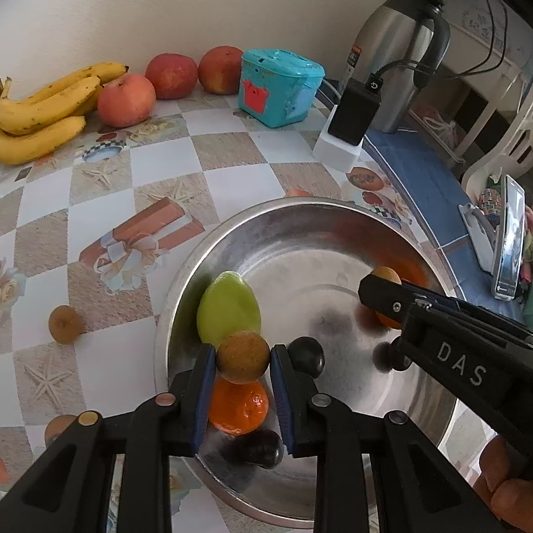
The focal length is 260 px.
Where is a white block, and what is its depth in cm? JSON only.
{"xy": [336, 151], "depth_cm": 23.8}
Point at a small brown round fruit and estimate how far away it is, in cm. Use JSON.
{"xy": [243, 354], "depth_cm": 11.5}
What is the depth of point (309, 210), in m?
0.19
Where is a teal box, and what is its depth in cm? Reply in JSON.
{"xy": [279, 87], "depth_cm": 21.5}
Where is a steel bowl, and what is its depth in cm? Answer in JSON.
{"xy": [277, 206], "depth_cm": 17.9}
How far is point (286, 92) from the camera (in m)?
0.22
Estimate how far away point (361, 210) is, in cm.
19.0
